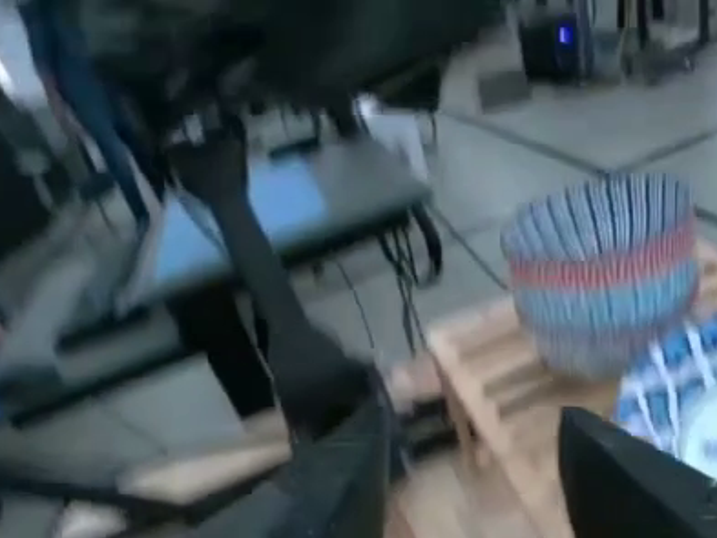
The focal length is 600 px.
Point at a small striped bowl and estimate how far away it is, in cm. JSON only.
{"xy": [601, 254], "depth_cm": 32.7}
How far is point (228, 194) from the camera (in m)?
0.580
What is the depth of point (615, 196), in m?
0.410
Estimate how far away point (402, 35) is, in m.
0.222
